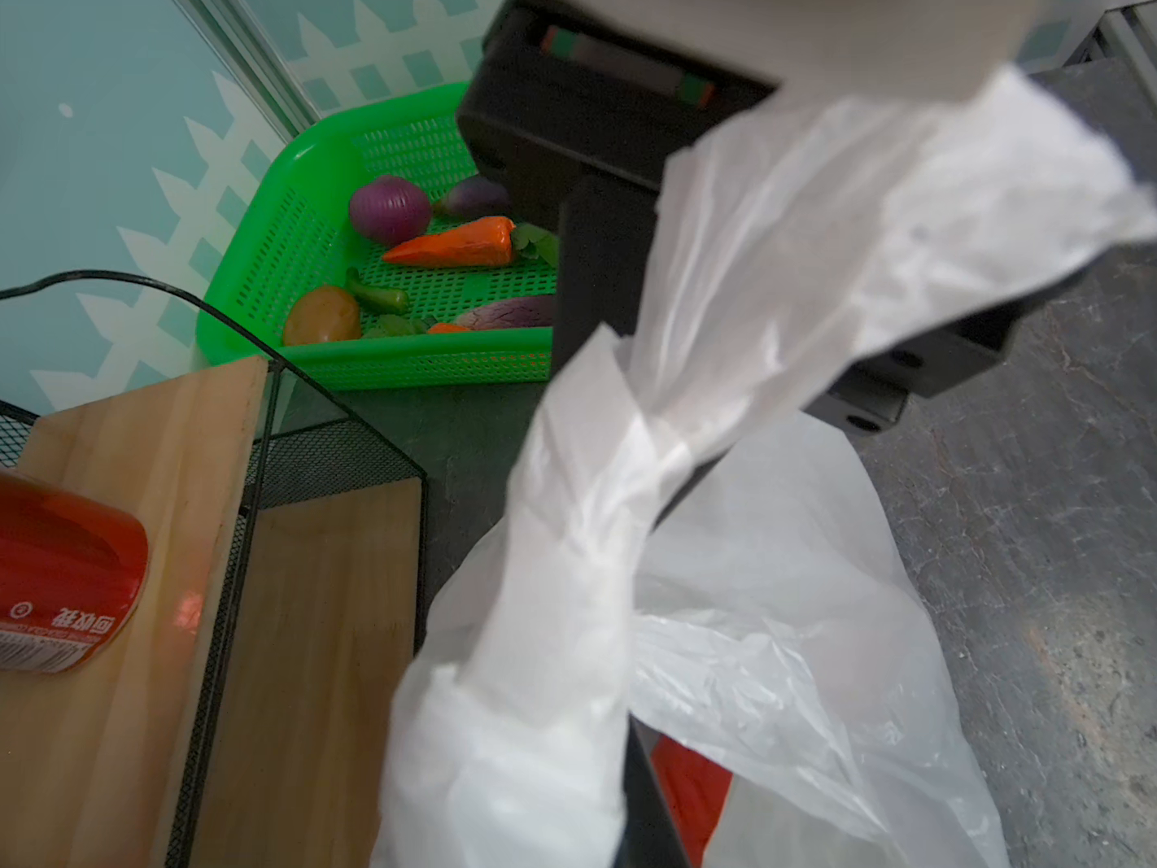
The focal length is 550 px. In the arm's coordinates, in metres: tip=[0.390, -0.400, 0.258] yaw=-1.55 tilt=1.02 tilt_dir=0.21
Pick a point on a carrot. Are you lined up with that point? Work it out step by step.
Carrot: at (460, 241)
Where the gripper would land, going straight down: (701, 752)
Error right in the picture ≈ -0.160 m
Error up in the picture ≈ 0.369 m
Picture right, in the arm's axes = (cos(yaw), sin(yaw)) = (cos(-1.55), sin(-1.55)) = (0.021, -1.000)
Picture up, in the arm's axes = (-sin(yaw), cos(yaw)) = (1.000, 0.021)
Move = error right × picture right + error up × picture up = -0.160 × (0.021, -1.000) + 0.369 × (1.000, 0.021) = (0.366, 0.168) m
Target = tip + move = (0.390, -0.400) + (0.366, 0.168) = (0.756, -0.232) m
Length of the move = √(0.366² + 0.168²) = 0.403 m
Lined up (within 0.02 m)? 0.403 ≥ 0.02, so no
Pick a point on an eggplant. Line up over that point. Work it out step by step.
Eggplant: at (518, 312)
Where the gripper would land, going straight down: (701, 752)
Error right in the picture ≈ -0.101 m
Error up in the picture ≈ 0.279 m
Picture right, in the arm's axes = (cos(yaw), sin(yaw)) = (cos(-1.55), sin(-1.55)) = (0.021, -1.000)
Picture up, in the arm's axes = (-sin(yaw), cos(yaw)) = (1.000, 0.021)
Move = error right × picture right + error up × picture up = -0.101 × (0.021, -1.000) + 0.279 × (1.000, 0.021) = (0.277, 0.107) m
Target = tip + move = (0.390, -0.400) + (0.277, 0.107) = (0.667, -0.293) m
Length of the move = √(0.277² + 0.107²) = 0.297 m
Lined up before the move (within 0.02 m)? 0.297 ≥ 0.02, so no
